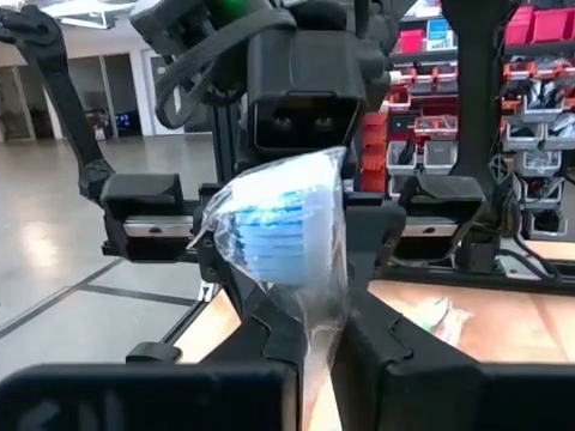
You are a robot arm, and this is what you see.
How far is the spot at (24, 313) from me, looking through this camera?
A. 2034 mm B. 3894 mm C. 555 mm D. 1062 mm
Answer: A
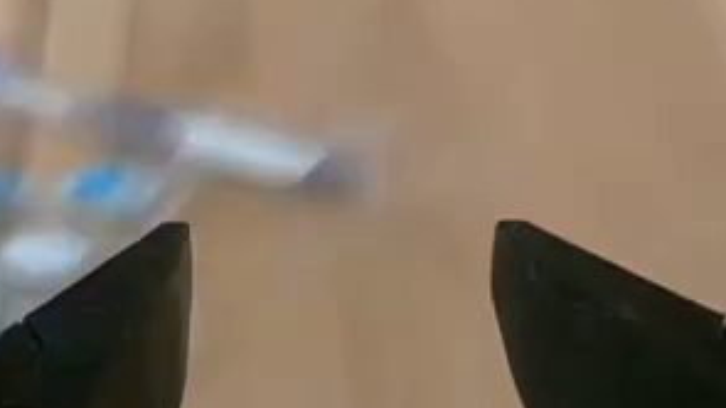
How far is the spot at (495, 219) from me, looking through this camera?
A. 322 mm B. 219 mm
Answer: B
